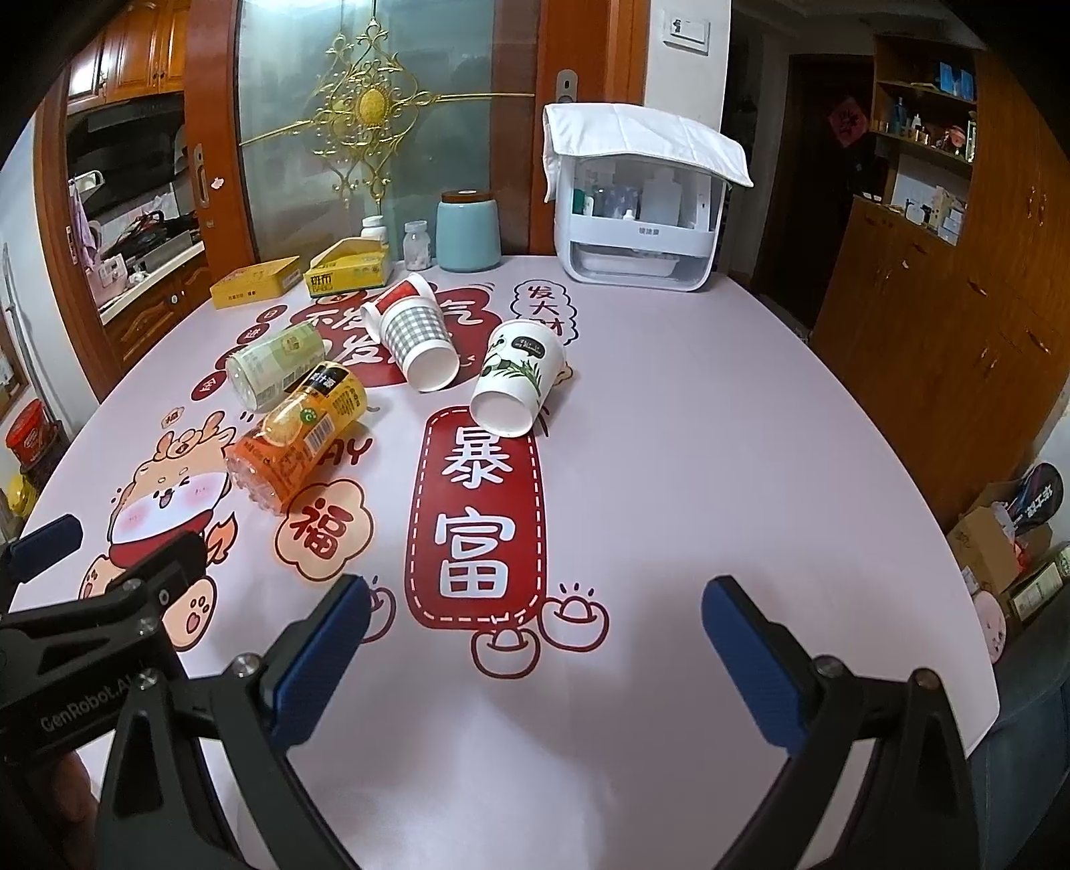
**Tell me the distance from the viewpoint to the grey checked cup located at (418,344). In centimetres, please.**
Somewhere near 35.1 centimetres.

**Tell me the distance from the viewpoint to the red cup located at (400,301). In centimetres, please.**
Somewhere near 38.0 centimetres.

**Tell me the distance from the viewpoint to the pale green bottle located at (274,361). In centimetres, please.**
Somewhere near 34.5 centimetres.

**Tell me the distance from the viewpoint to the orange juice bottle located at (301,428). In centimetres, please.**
Somewhere near 27.0 centimetres.

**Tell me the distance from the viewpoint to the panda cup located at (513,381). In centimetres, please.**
Somewhere near 31.1 centimetres.

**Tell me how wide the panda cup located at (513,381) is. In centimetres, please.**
Maybe 5.9 centimetres.

